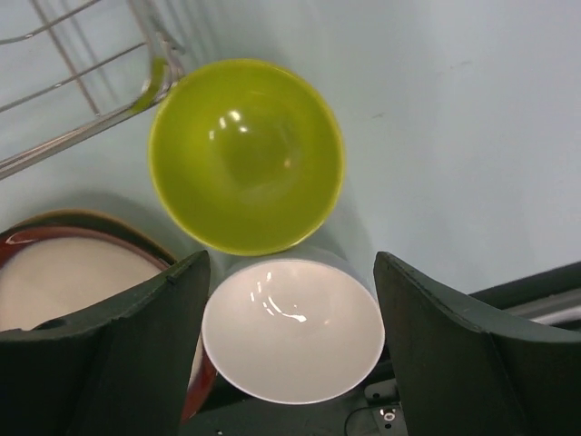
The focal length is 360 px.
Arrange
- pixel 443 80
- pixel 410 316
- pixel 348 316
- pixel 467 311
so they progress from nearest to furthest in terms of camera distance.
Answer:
1. pixel 467 311
2. pixel 410 316
3. pixel 443 80
4. pixel 348 316

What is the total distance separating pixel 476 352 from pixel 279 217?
165 millimetres

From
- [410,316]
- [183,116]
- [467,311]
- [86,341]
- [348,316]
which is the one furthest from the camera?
[348,316]

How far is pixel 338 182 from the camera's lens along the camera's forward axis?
0.207 meters

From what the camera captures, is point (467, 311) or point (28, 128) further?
point (28, 128)

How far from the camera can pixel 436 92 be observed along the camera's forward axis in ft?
0.778

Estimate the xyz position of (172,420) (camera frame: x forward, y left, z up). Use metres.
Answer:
(0.107, 0.036, -0.062)

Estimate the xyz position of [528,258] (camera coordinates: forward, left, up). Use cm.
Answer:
(27.4, -18.8, -3.2)

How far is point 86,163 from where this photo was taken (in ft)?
0.868

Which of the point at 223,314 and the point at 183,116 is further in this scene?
the point at 223,314

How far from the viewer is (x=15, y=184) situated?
274 millimetres

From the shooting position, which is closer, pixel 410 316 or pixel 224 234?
pixel 410 316

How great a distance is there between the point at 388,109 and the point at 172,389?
21.2 centimetres

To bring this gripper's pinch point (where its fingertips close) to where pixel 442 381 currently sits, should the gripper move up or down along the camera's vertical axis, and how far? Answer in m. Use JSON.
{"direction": "down", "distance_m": 0.022}

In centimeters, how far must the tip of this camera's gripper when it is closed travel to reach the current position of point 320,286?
14.1

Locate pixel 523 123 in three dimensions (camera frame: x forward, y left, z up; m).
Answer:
(0.241, -0.162, 0.065)

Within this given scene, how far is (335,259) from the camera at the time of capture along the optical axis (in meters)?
0.239

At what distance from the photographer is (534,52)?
22.7 centimetres

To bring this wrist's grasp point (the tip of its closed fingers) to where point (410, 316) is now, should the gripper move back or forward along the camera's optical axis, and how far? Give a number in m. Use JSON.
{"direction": "back", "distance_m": 0.044}

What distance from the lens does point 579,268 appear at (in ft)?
0.924

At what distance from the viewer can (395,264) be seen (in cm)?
12.6

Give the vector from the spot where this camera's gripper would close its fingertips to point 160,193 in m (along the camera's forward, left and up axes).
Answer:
(0.050, 0.072, 0.030)

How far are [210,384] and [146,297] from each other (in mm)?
217

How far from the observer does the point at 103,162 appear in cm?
26.4

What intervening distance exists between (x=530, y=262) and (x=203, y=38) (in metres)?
0.293

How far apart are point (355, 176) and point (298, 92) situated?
8.1cm

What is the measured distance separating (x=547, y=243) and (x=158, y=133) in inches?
11.40
